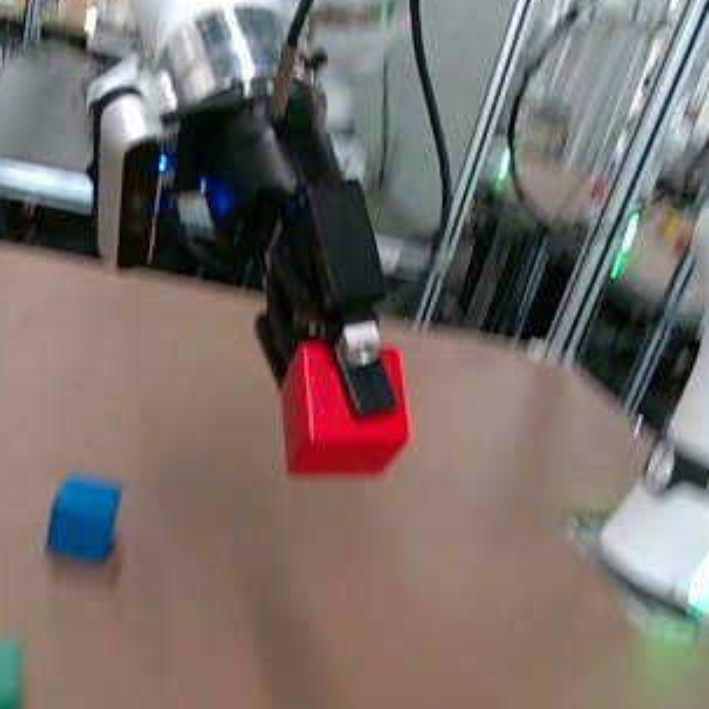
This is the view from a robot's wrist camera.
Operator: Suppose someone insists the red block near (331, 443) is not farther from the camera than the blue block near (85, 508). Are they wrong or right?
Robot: Right.
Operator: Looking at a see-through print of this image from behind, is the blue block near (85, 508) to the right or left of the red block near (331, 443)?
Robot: Right.
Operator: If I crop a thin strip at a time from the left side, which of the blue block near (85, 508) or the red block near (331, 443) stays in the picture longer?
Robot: The red block.
